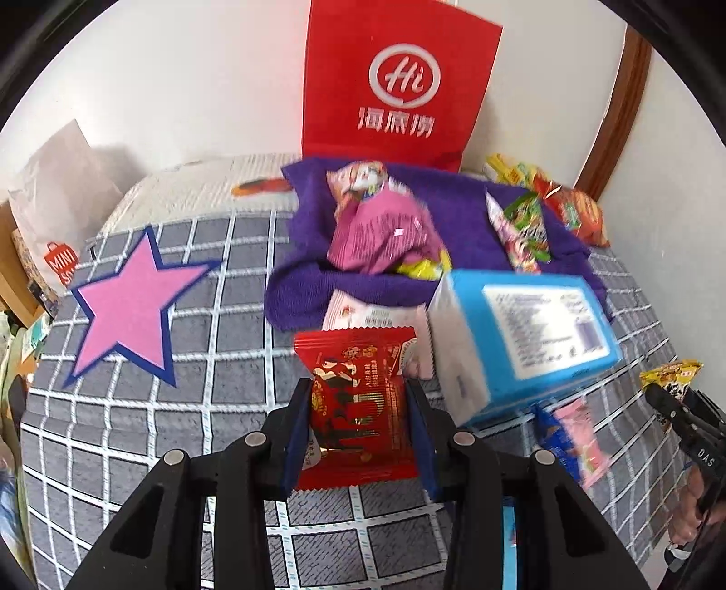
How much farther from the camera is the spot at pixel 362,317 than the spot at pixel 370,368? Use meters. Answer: 0.071 m.
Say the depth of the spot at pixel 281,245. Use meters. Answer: 0.244 m.
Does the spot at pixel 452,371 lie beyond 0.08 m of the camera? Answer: Yep.
